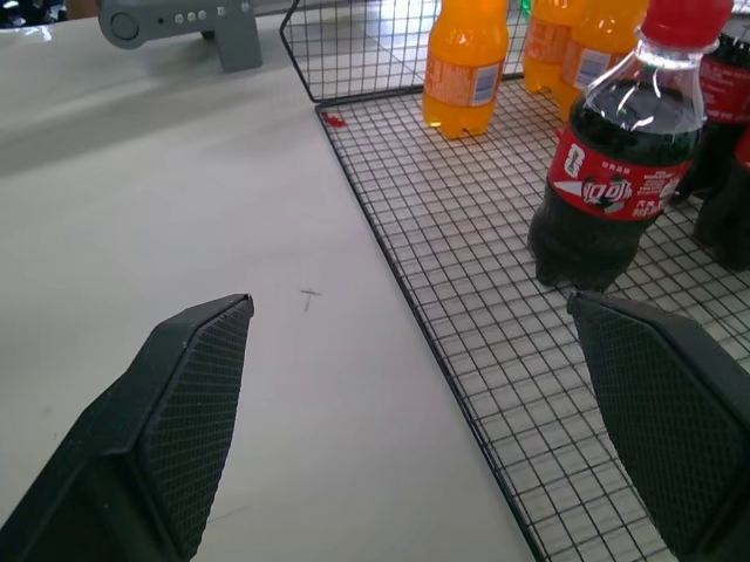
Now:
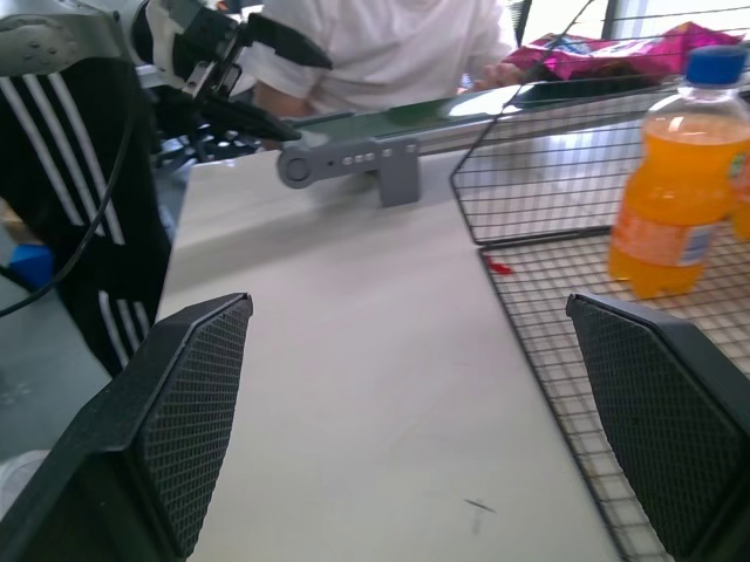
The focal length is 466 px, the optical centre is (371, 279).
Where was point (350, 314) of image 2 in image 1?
[195, 166]
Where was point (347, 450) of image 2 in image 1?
[197, 269]
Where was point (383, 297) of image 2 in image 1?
[226, 151]
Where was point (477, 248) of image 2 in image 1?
[314, 106]
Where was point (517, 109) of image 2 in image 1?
out of view
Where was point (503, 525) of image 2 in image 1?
[329, 301]
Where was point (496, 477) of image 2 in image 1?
[325, 271]
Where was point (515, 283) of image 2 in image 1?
[348, 134]
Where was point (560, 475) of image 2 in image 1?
[375, 264]
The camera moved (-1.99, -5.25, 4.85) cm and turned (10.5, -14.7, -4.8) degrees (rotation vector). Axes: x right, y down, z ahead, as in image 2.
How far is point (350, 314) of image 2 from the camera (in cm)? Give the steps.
In image 1: (195, 166)
Lens distortion: small
Without the rotation = (195, 166) rotated by (-10.5, 14.7, 4.8) degrees = (331, 249)
Shift in y = 249 - 314 = -65 px
Pixels from centre = 249 - 279 = -30 px
Depth = (focal length · move down - pixels from centre · move ahead) / shift = (466 · (-5.25) - (-30) · 4.85) / (-65) = (-2446.5 - (-145.5)) / (-65) = -2301 / (-65) = 35.4 cm
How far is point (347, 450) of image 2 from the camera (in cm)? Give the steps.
In image 1: (197, 269)
Lens distortion: small
Without the rotation = (197, 269) rotated by (-10.5, 14.7, 4.8) degrees = (321, 344)
Shift in y = 344 - 450 = -106 px
Pixels from centre = 344 - 279 = 65 px
Depth = (focal length · move down - pixels from centre · move ahead) / shift = (466 · (-5.25) - 65 · 4.85) / (-106) = (-2446.5 - 315.25) / (-106) = -2761.75 / (-106) = 26.1 cm
